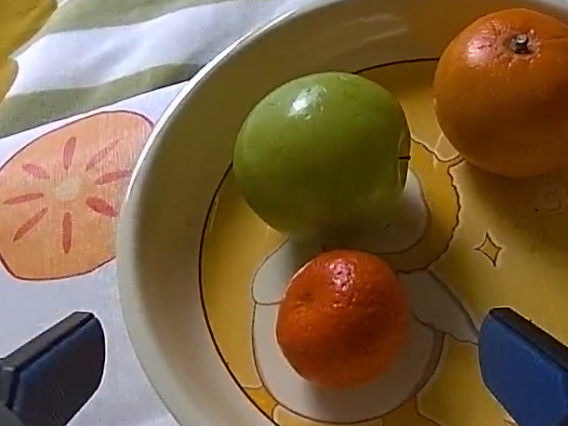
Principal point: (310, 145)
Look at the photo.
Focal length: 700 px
**Question:** Give me the signed offset of the green apple from the camera along each of the axes x right, y up, z backward, in cm.
**Answer:** [1.0, 0.5, -20.3]

